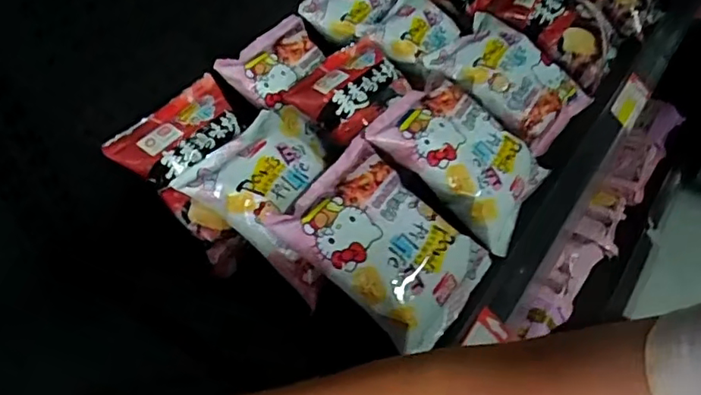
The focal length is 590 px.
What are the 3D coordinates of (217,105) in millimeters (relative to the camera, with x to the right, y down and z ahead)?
(-139, -96, 620)

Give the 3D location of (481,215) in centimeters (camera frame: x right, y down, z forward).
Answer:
(12.4, 1.7, 56.3)

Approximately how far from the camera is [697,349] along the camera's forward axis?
25.9 centimetres

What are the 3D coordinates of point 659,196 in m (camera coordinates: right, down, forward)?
(0.573, -0.002, 1.099)

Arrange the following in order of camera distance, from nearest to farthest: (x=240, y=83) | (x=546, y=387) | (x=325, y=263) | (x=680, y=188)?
(x=546, y=387) < (x=325, y=263) < (x=240, y=83) < (x=680, y=188)

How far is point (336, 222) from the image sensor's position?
19.44 inches

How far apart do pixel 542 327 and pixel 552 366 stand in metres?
0.561

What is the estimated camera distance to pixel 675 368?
262 mm

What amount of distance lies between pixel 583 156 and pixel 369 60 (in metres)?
0.275

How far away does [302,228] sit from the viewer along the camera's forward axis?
488 mm

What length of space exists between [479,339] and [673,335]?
26.2cm

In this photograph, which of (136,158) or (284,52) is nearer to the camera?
(136,158)

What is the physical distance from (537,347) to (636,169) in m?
0.883

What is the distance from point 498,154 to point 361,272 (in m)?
0.204

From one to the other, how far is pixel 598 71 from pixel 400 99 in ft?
1.029

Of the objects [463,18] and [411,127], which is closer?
[411,127]

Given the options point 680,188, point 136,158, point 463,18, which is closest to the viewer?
point 136,158

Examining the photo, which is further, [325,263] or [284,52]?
[284,52]

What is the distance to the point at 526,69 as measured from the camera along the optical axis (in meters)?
0.687

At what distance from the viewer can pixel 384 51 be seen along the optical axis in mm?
693

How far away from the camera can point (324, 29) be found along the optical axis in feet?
2.425

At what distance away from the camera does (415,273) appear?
49.5 cm

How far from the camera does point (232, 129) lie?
1.993ft
